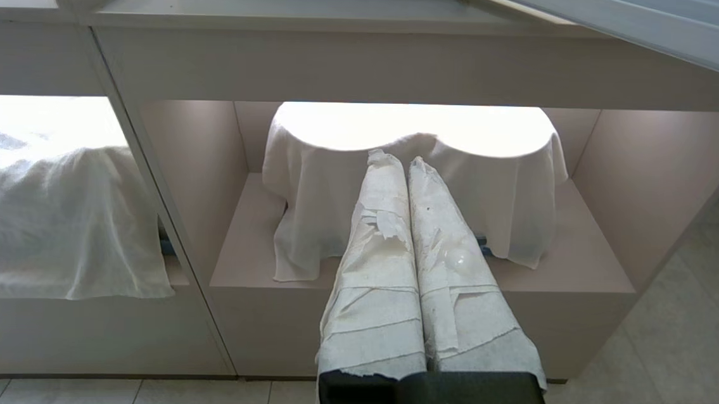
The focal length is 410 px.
Looking through the camera, the surface at (303, 330) is about 34.9 inches away.
Straight-line distance, the surface at (403, 57) to the surface at (317, 310): 21.5 inches.
The vector from the surface at (688, 283) to the surface at (564, 382) has a length of 23.7 inches.
